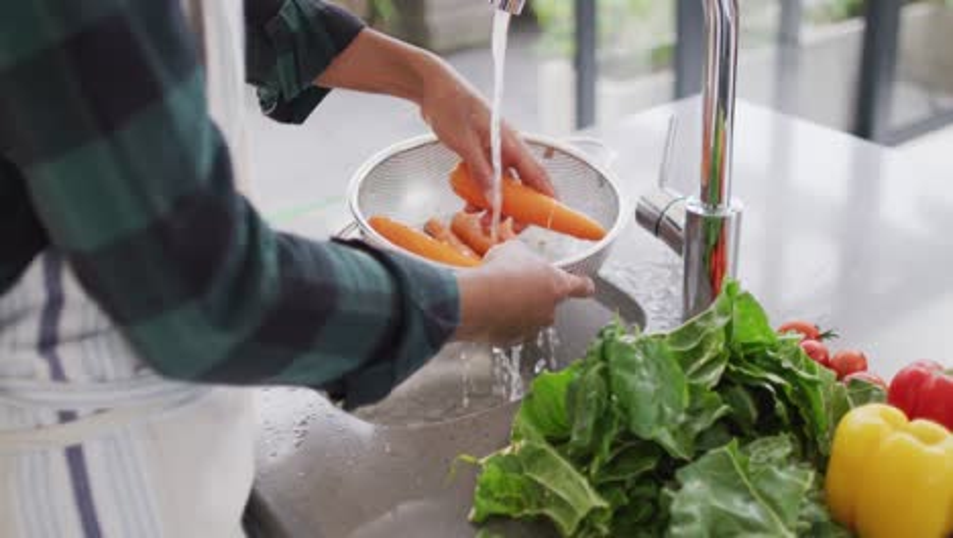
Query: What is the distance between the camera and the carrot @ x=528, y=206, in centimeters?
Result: Along the camera's viewing axis, the carrot @ x=528, y=206 is 154.5 centimeters out.
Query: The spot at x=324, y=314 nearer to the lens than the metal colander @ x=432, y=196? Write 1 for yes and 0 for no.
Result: 1
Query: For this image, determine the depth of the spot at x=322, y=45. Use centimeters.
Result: Looking through the camera, the spot at x=322, y=45 is about 146.8 centimeters away.
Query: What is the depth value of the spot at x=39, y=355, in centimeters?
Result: The distance between the lens and the spot at x=39, y=355 is 111.8 centimeters.
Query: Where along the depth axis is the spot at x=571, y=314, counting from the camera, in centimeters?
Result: Measured from the camera, the spot at x=571, y=314 is 154.0 centimeters away.
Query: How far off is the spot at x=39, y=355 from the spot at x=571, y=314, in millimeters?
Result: The distance of the spot at x=571, y=314 from the spot at x=39, y=355 is about 559 millimeters.
